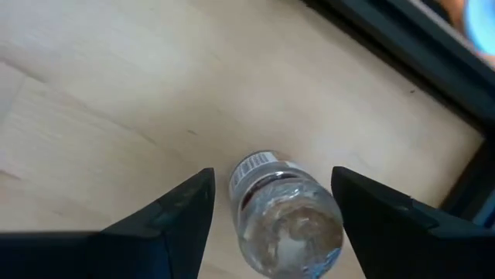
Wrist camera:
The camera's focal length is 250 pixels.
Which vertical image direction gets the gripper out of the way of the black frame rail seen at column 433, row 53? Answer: down
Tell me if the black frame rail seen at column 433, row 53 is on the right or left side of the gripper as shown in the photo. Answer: right
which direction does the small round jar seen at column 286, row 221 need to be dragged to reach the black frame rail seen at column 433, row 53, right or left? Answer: right
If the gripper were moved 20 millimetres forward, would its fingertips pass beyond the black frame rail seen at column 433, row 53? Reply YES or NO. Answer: NO
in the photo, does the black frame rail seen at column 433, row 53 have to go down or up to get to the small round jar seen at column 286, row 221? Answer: down
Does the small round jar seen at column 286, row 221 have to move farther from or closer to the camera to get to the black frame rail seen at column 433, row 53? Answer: farther
